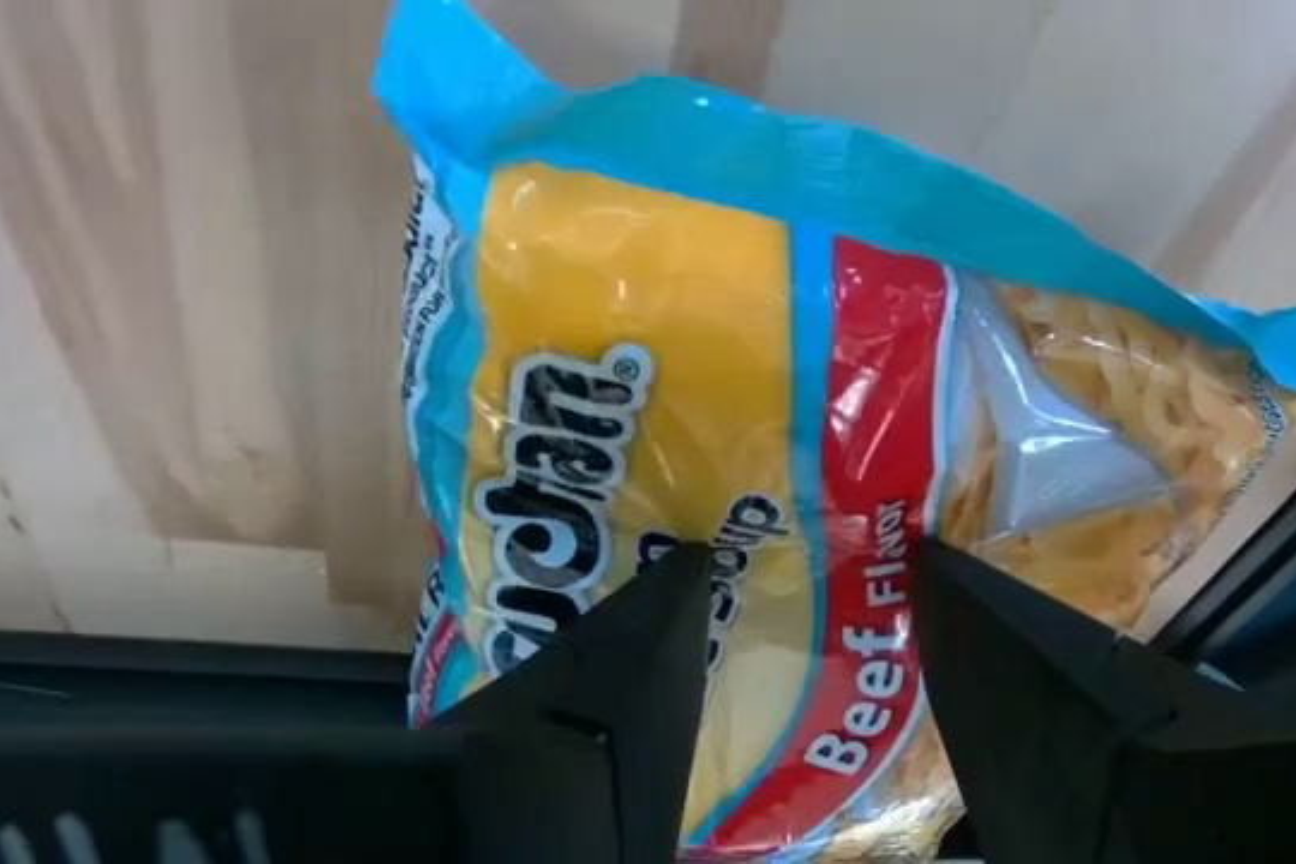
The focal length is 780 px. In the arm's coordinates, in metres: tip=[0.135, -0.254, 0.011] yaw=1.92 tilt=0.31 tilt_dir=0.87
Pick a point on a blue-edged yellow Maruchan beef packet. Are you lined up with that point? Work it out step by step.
Blue-edged yellow Maruchan beef packet: at (776, 457)
Going straight down, the gripper lands at: (805, 574)
Offset right in the image ≈ -0.007 m
Offset up in the image ≈ 0.026 m
Image right, in the arm's axes = (cos(yaw), sin(yaw)) = (cos(1.92), sin(1.92)) = (-0.342, 0.940)
Image up, in the arm's axes = (-sin(yaw), cos(yaw)) = (-0.940, -0.342)
Move = offset right × image right + offset up × image up = -0.007 × (-0.342, 0.940) + 0.026 × (-0.940, -0.342) = (-0.022, -0.015) m
Goal = tip + move = (0.135, -0.254) + (-0.022, -0.015) = (0.113, -0.269) m
Length of the move = √((-0.022)² + (-0.015)²) = 0.027 m
Lined up (within 0.02 m)? 0.027 ≥ 0.02, so no
